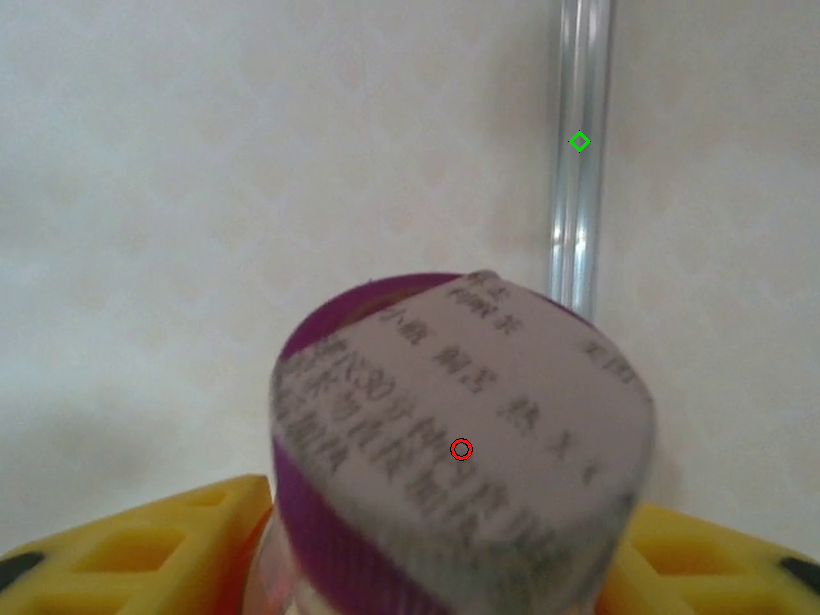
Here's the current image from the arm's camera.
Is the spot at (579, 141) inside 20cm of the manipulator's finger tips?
No.

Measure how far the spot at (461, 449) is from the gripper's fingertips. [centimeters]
4.4

